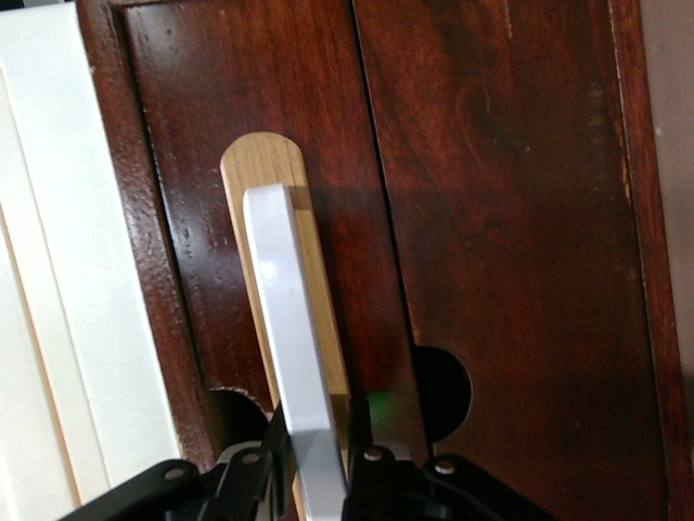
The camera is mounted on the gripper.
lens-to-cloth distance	not in frame
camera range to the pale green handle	can't see any pale green handle
the light wood strip depth	5.8 in
